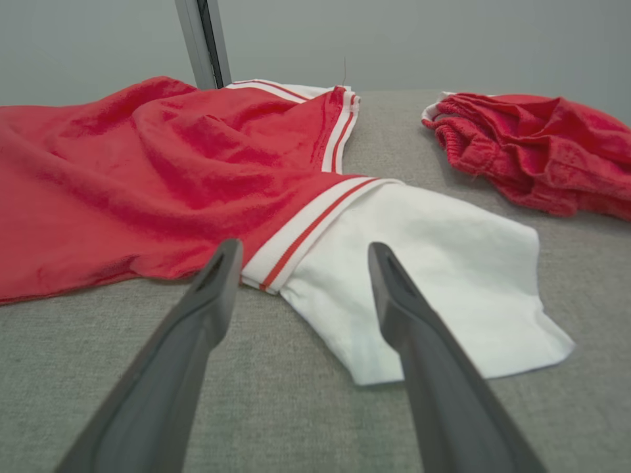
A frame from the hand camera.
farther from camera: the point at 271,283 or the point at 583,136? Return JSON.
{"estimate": "point at 583,136"}
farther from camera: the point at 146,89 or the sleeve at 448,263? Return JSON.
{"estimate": "point at 146,89"}
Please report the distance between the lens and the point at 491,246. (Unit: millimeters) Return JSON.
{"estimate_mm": 155}
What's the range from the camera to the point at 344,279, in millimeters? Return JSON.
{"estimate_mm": 146}
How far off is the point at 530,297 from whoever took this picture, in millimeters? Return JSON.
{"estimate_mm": 155}
